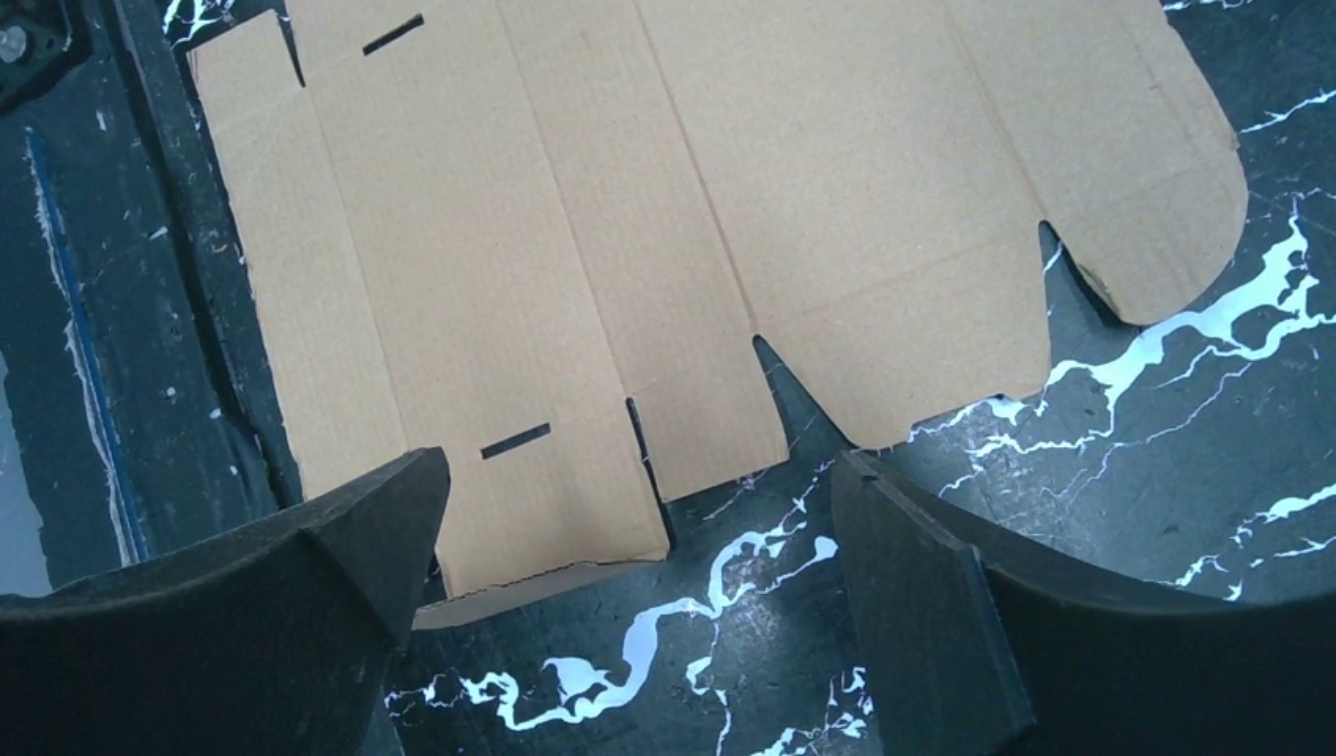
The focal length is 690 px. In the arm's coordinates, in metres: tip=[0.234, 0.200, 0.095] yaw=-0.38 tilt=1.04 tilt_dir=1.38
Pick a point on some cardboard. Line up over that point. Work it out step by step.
Cardboard: pixel (567, 189)
Going straight down, the gripper lands at: (715, 470)
Offset right in the image ~ -0.052 m
Offset up in the image ~ 0.102 m
Image right, in the arm's axes = (cos(yaw), sin(yaw)) = (cos(-0.38), sin(-0.38)) = (0.929, -0.371)
Image up, in the arm's axes = (-sin(yaw), cos(yaw)) = (0.371, 0.929)
Move = offset right * image right + offset up * image up = -0.052 * (0.929, -0.371) + 0.102 * (0.371, 0.929) = (-0.010, 0.114) m
Goal = tip + move = (0.234, 0.200) + (-0.010, 0.114) = (0.224, 0.314) m
Length of the move = sqrt((-0.010)**2 + 0.114**2) = 0.114 m
Lined up before the move (within 0.02 m)? 0.114 >= 0.02, so no
